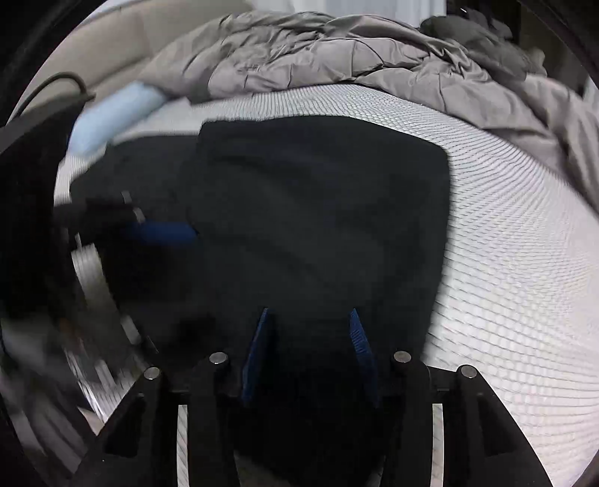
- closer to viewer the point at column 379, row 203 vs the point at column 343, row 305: The point at column 343, row 305.
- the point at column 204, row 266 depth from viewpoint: 143 millimeters.
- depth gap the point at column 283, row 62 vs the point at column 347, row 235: 259 millimeters.
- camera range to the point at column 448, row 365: 103 millimeters.
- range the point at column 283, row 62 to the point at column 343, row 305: 573 millimeters.
